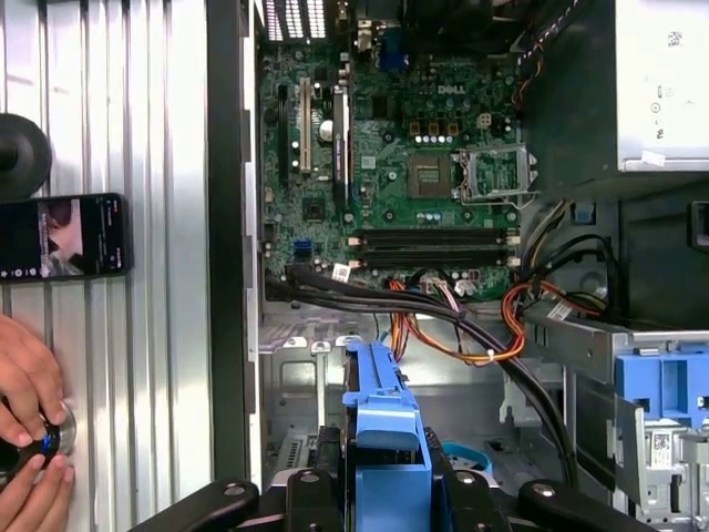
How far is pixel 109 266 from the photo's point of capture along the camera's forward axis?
41.5 centimetres

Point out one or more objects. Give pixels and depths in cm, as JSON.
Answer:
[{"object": "phone", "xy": [62, 236], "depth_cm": 41.4}, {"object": "silver drive bay floor", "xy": [299, 377], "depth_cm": 43.2}]

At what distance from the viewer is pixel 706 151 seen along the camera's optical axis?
0.929 feet

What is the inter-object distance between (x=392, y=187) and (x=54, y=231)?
325 mm

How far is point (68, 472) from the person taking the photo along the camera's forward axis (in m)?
0.415

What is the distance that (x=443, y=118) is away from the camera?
16.54 inches

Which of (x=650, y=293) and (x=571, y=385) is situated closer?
(x=571, y=385)

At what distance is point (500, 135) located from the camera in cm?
42.1

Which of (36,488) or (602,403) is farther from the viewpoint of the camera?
(36,488)

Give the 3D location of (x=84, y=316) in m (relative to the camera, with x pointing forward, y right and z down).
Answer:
(0.428, -0.266, 0.045)

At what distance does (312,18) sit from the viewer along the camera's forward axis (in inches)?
14.62

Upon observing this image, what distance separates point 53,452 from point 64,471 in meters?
0.022

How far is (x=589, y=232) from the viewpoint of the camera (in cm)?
43.5

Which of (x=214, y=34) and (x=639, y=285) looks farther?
(x=639, y=285)

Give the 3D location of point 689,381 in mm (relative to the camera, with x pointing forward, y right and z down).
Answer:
(271, 210, 69)

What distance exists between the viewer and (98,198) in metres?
0.413

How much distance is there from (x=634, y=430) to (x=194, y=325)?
0.370m

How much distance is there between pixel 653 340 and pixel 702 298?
0.097 m
